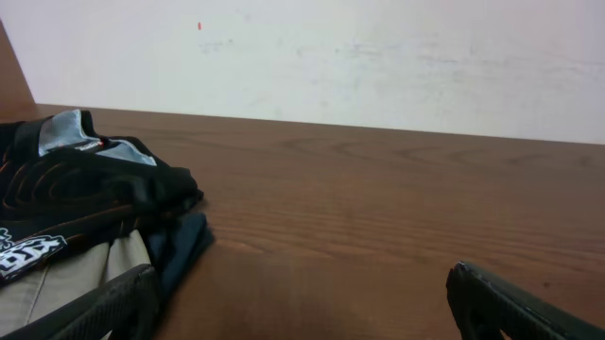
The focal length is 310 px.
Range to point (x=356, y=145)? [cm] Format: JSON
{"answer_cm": 54.1}
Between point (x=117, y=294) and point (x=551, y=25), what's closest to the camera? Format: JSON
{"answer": "point (x=117, y=294)"}
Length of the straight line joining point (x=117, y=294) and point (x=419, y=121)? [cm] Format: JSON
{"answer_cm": 60.6}
